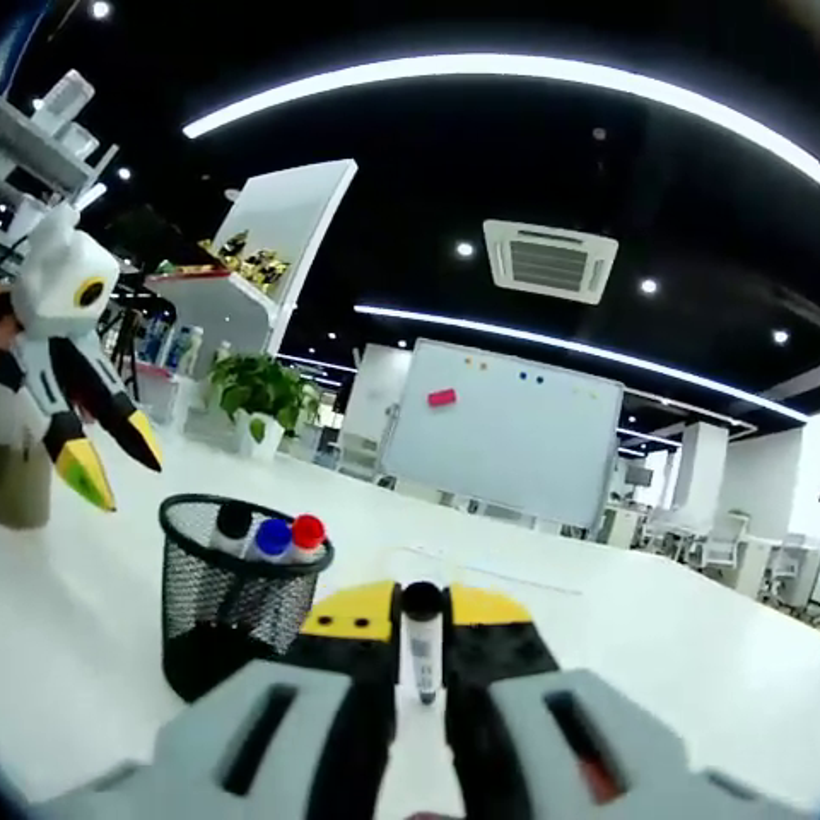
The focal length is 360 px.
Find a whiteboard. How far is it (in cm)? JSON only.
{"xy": [503, 427], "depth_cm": 138.6}
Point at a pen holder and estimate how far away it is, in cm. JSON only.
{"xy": [226, 598], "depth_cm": 11.0}
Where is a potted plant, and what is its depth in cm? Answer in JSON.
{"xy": [263, 393], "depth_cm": 90.1}
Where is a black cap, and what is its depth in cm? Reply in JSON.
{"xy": [422, 598], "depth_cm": 11.3}
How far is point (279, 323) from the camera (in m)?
1.279
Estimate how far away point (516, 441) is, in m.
1.365
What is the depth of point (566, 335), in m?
4.211
